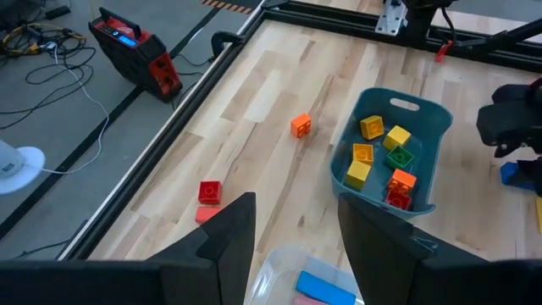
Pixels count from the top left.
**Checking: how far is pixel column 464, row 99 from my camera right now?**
54cm

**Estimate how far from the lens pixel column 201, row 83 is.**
57cm

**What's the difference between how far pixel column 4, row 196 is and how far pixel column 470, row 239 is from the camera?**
106cm

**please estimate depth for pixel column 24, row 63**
208cm

